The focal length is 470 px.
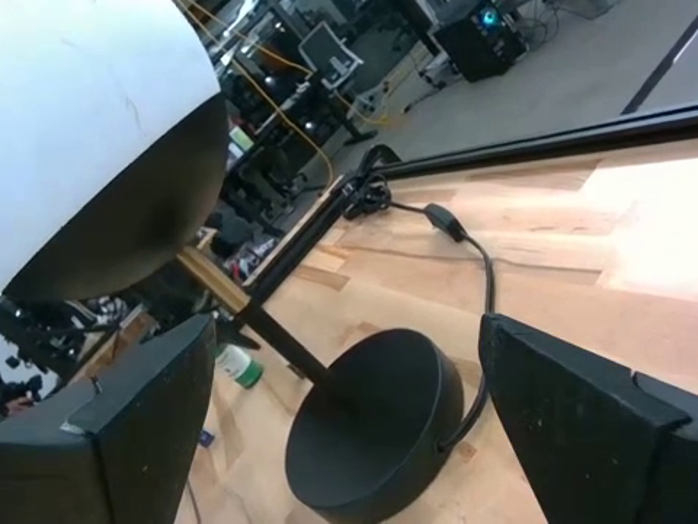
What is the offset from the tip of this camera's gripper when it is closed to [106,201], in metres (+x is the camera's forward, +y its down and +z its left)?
(0.119, -0.049, 0.124)

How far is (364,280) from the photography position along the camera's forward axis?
57.5 cm

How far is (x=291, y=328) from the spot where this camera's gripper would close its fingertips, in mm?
528

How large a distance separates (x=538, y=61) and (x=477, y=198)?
10.606 feet

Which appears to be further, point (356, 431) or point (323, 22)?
point (323, 22)

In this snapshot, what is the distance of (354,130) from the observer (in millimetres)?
4791

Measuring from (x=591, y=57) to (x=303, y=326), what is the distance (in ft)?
9.305

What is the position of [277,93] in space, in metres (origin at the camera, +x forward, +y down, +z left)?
(4.208, -1.506, 0.652)

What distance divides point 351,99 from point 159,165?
4.506 m

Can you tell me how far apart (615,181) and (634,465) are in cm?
36.6

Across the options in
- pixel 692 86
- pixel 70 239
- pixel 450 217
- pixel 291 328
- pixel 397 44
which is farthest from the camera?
pixel 397 44

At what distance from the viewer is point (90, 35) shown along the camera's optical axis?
0.722 feet

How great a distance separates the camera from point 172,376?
7.5 centimetres

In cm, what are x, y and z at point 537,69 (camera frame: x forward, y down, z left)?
(319.8, -126.7, -123.1)

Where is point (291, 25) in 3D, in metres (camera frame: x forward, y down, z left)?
(4.165, -2.098, 0.516)

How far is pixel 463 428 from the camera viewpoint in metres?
0.309

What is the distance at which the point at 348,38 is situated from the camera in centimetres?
448.6

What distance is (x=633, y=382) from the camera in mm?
77

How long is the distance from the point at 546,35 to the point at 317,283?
11.839ft

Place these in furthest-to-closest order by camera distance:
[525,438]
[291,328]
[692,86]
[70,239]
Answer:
[692,86], [291,328], [70,239], [525,438]

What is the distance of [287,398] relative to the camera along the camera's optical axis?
50.4 centimetres

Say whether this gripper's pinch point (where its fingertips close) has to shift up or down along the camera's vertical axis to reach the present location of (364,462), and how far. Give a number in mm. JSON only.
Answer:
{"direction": "down", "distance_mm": 115}

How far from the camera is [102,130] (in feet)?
0.723

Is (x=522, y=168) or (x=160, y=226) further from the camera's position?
(x=522, y=168)

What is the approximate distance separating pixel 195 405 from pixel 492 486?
0.233 m

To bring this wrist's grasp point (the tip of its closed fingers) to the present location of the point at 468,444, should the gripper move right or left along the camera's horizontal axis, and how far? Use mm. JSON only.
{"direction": "right", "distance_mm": 72}

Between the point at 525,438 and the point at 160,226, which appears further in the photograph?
the point at 160,226
